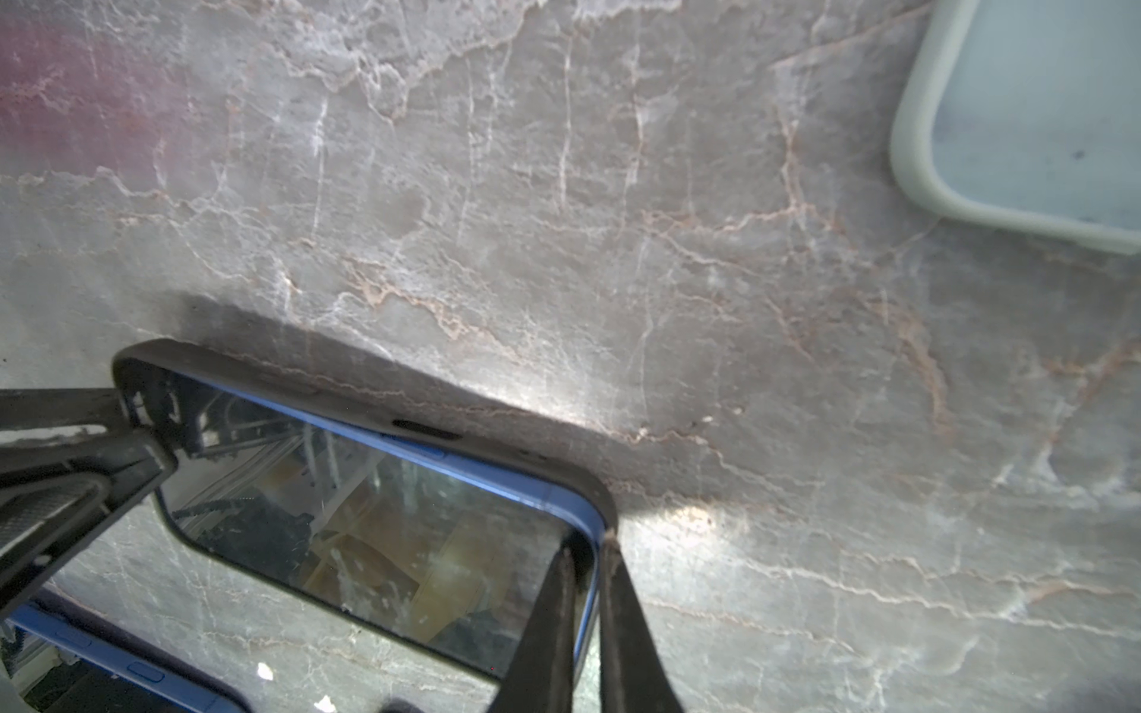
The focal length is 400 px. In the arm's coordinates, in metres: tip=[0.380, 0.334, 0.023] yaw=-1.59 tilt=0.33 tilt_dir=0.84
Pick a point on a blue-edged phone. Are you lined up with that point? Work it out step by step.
Blue-edged phone: at (136, 672)
Where the gripper would land: (583, 564)
Offset right in the image ≈ -0.206 m
Offset up in the image ≈ -0.104 m
Image right, in the arm's axes = (cos(yaw), sin(yaw)) = (cos(-1.59), sin(-1.59)) = (-0.019, -1.000)
Image up, in the arm's axes = (-sin(yaw), cos(yaw)) = (1.000, -0.019)
Move = offset right * image right + offset up * image up = -0.206 * (-0.019, -1.000) + (-0.104) * (1.000, -0.019) = (-0.100, 0.208) m
New position = tip + move = (0.380, 0.334) + (-0.100, 0.208) = (0.280, 0.542) m
Distance to move = sqrt((-0.100)^2 + 0.208^2) = 0.231 m
Lined up (within 0.02 m)? 0.231 >= 0.02, so no
